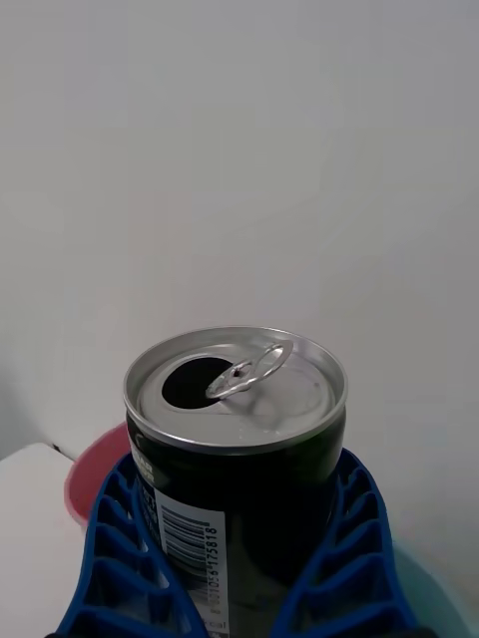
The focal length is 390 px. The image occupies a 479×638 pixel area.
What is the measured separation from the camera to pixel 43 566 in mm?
517

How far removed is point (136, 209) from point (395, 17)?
252 millimetres

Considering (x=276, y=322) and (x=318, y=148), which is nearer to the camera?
(x=318, y=148)

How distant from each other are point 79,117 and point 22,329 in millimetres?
403

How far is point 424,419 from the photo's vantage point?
26.5 centimetres

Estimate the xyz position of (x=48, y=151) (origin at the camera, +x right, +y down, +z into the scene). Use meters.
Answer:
(-0.205, -0.188, 0.427)

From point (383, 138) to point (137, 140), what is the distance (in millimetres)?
213

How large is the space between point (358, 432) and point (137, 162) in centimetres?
29.5

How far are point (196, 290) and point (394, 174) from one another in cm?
19.4

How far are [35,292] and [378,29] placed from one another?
531 mm

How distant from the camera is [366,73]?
0.21 meters

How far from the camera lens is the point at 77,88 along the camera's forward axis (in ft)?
1.19

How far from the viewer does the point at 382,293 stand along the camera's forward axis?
0.25 m

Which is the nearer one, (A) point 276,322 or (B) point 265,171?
(B) point 265,171

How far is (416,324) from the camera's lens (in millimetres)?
245

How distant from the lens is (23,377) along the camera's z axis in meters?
0.72

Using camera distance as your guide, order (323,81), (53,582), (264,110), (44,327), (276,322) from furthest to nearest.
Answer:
1. (44,327)
2. (53,582)
3. (276,322)
4. (264,110)
5. (323,81)

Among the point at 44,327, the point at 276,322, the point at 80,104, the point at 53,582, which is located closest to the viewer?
the point at 276,322

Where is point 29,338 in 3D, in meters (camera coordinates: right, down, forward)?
(-0.341, 0.027, 0.647)

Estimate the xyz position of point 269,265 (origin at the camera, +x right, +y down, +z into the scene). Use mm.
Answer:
(26, -43, 299)

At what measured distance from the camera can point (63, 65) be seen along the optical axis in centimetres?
36.4

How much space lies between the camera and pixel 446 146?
203mm

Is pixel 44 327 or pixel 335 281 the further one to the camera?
pixel 44 327
